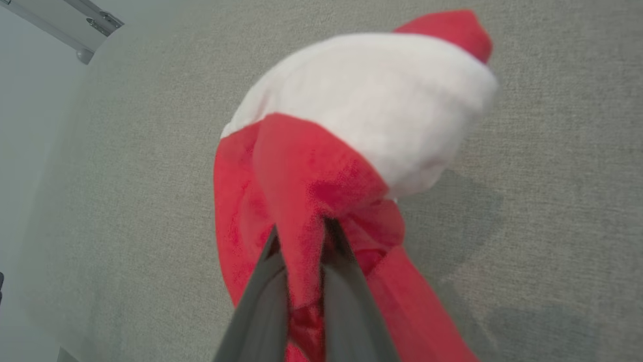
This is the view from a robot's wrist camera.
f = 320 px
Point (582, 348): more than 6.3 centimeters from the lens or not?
yep

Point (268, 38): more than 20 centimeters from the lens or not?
yep

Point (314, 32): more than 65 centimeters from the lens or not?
nope

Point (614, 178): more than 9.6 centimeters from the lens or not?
yep

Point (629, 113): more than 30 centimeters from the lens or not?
nope

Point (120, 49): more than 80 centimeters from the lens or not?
nope

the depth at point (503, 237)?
18 centimeters

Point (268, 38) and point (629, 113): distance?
27 centimeters

